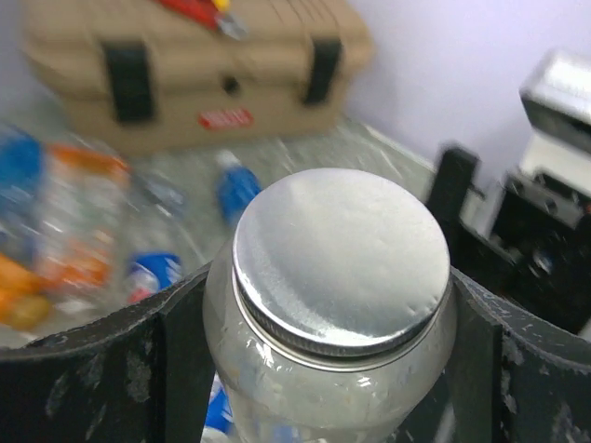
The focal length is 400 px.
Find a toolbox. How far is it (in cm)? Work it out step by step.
Pixel: (190, 72)
Opposite edges: (36, 76), (354, 76)
Size in the image = 354 − 36 = 318 px
Physical size ≈ 40.5 cm
Distance from the camera = focal length × physical size / size in the image = 400 × 40.5 / 318 = 50.9 cm
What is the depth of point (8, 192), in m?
0.473
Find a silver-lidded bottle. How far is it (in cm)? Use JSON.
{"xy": [341, 266], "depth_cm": 9.7}
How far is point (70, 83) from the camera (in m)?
0.443
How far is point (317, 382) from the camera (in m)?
0.094
